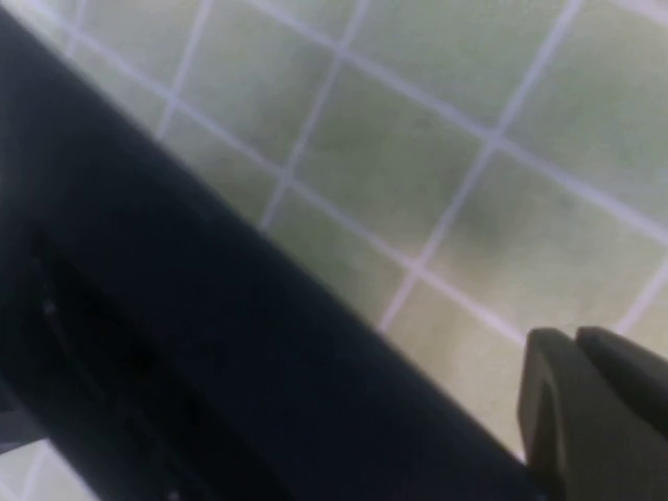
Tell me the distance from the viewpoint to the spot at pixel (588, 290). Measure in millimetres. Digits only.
157
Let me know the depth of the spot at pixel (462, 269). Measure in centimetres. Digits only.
17.1
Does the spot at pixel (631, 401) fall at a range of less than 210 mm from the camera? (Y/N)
Y.
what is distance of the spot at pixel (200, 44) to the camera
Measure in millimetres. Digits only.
203
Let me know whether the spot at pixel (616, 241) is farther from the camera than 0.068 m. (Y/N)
Y.
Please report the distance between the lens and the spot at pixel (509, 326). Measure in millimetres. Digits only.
167
